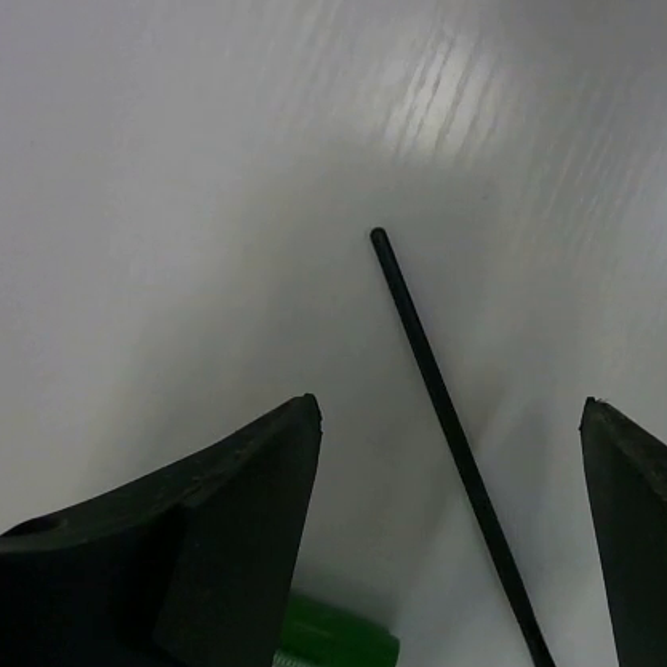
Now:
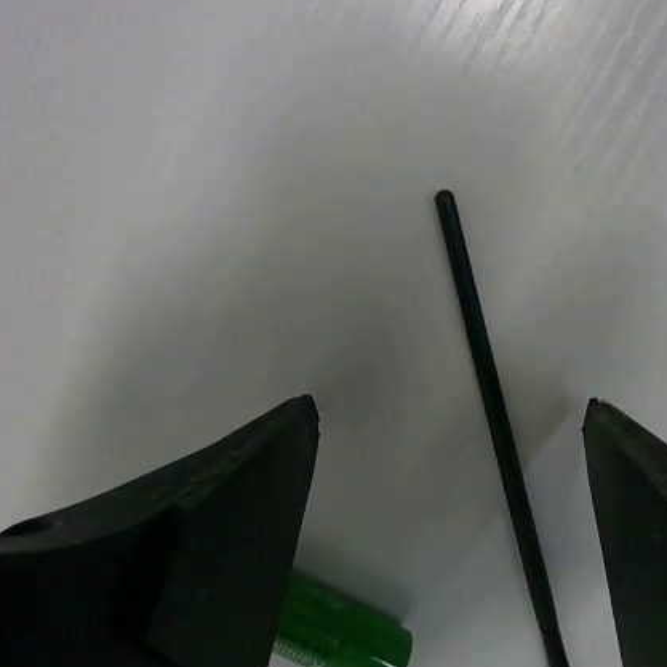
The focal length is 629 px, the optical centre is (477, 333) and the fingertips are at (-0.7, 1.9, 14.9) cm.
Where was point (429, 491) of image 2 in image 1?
[402, 505]
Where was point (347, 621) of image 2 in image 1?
[338, 630]
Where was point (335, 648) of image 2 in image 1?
[327, 655]
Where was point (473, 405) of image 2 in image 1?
[429, 418]
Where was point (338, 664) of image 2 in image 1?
out of view
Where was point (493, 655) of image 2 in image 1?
[480, 659]
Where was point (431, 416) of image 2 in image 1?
[395, 433]
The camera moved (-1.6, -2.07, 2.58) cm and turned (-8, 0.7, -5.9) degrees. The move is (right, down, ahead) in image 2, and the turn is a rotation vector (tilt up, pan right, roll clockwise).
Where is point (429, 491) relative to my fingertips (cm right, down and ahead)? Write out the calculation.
Same point in image 1: (402, 505)
Lens distortion: small
With the camera's turn undone = (402, 505) rotated by (8, -0.7, 5.9) degrees = (384, 405)
Disparity in y = 405 - 491 = -86 px
Pixels from centre = 405 - 333 = 72 px
Depth = (focal length * move down - pixels from centre * move ahead) / disparity = (629 * (-2.07) - 72 * 2.58) / (-86) = (-1302.03 - 185.76) / (-86) = -1487.79 / (-86) = 17.3 cm
Right of the camera = (x - centre x) * depth / focal length = (429 - 477) * 17.3 / 629 = -1.3 cm
Down from the camera = (y - centre y) * depth / focal length = (491 - 333) * 17.3 / 629 = 4.3 cm
Offset = (right, down, depth) - fingertips = (-1.3, 4.3, 17.3) - (-0.7, 1.9, 14.9) = (-0.6, 2.4, 2.4) cm
Between the fingers? no
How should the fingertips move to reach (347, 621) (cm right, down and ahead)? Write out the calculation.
Same point in image 1: (338, 630)
Lens distortion: small
With the camera's turn undone = (338, 630) rotated by (8, -0.7, 5.9) degrees = (313, 514)
Disparity in y = 514 - 621 = -107 px
Pixels from centre = 514 - 333 = 181 px
Depth = (focal length * move down - pixels from centre * move ahead) / disparity = (629 * (-2.07) - 181 * 2.58) / (-107) = (-1302.03 - 466.98) / (-107) = -1769.01 / (-107) = 16.5 cm
Right of the camera = (x - centre x) * depth / focal length = (347 - 477) * 16.5 / 629 = -3.4 cm
Down from the camera = (y - centre y) * depth / focal length = (621 - 333) * 16.5 / 629 = 7.6 cm
Offset = (right, down, depth) - fingertips = (-3.4, 7.6, 16.5) - (-0.7, 1.9, 14.9) = (-2.7, 5.7, 1.6) cm
Between the fingers? no
